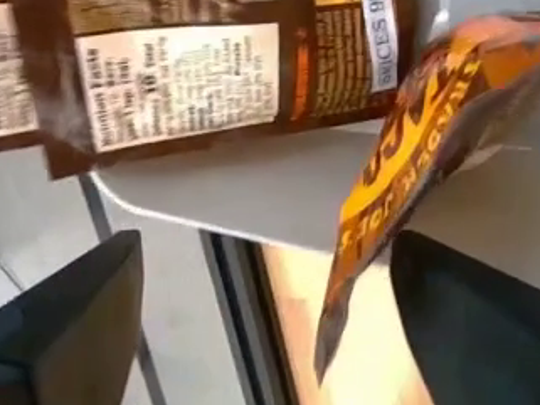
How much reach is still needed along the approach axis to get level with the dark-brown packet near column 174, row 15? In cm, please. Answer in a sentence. Projected onto the approach axis, the distance from the fingertips to the dark-brown packet near column 174, row 15 comes to 6.7 cm.
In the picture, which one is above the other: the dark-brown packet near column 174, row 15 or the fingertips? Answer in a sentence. In the picture, the dark-brown packet near column 174, row 15 is above the fingertips.
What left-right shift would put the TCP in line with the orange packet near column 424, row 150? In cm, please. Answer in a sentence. The lateral shift required before the jaws line up with the orange packet near column 424, row 150 is 2.8 cm right.
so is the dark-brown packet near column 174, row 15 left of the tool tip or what yes
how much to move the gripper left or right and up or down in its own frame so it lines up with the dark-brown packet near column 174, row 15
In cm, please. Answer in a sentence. The in-plane displacement from the gripper axis to the dark-brown packet near column 174, row 15 amounts to 2.6 cm left and 3.9 cm up.
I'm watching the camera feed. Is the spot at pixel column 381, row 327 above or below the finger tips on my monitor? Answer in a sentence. In the picture, the spot at pixel column 381, row 327 is below the finger tips.
